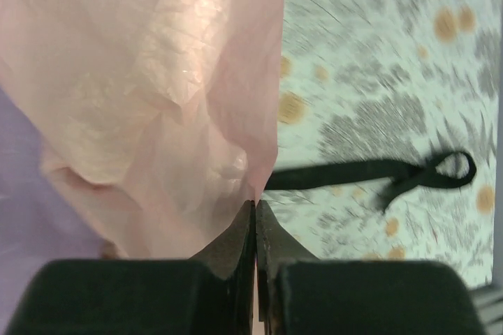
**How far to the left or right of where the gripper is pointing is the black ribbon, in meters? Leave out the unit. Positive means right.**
0.182

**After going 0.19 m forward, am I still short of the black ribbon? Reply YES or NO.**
NO

